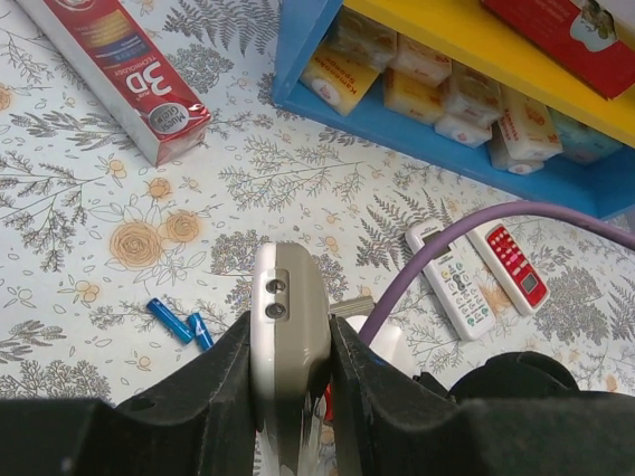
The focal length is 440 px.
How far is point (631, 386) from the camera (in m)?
0.551
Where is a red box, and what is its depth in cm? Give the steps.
Location: (96, 34)
Endpoints: (89, 87), (148, 39)
Apparent size = √((148 − 89)² + (87 − 39)²) = 76 px
True size ≈ 6.4 cm
Distance from the camera = focal length × true size / apparent size = 440 × 6.4 / 76 = 37.1 cm
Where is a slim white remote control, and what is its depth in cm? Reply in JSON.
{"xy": [468, 312], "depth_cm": 44.5}
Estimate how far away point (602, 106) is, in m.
0.449
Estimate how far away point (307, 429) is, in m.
0.130
